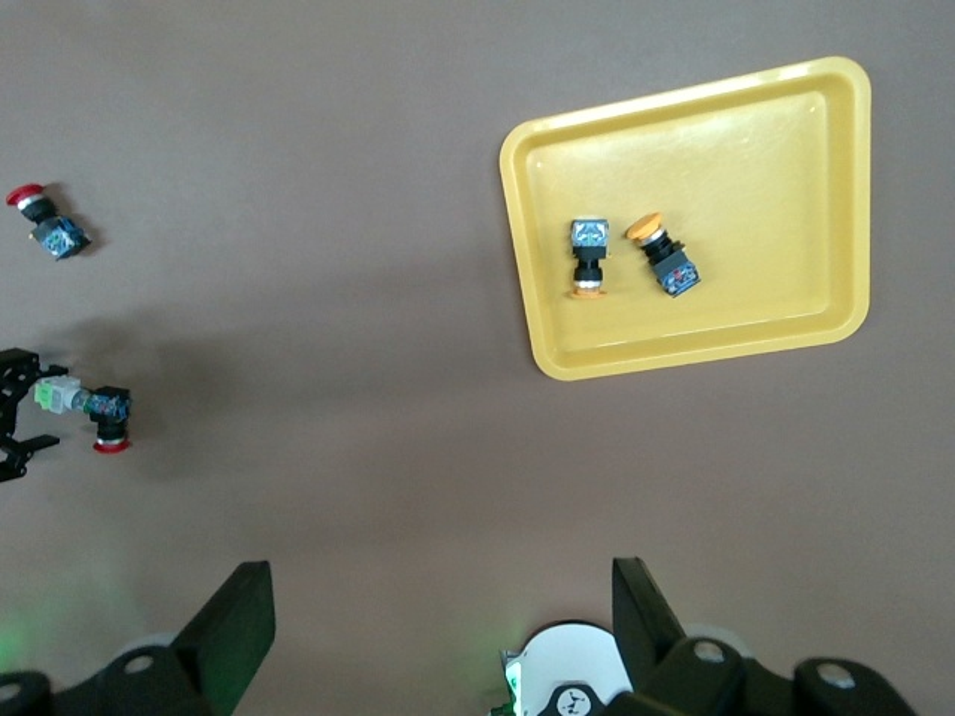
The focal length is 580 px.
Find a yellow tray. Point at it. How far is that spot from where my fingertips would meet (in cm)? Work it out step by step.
Where the fingertips would meet: at (442, 570), depth ≈ 16.4 cm
Yellow tray: at (751, 163), depth ≈ 55.9 cm
Ahead = object depth - fingertip depth = 55.9 - 16.4 = 39.5 cm
Right of the fingertips ≈ 27.5 cm
Down from the fingertips ≈ -25.2 cm
Distance = √(ahead² + right² + down²) = √(39.5² + 27.5² + (-25.2)²) = 54.3 cm
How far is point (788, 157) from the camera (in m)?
0.554
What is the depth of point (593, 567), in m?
0.722
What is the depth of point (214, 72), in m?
0.584
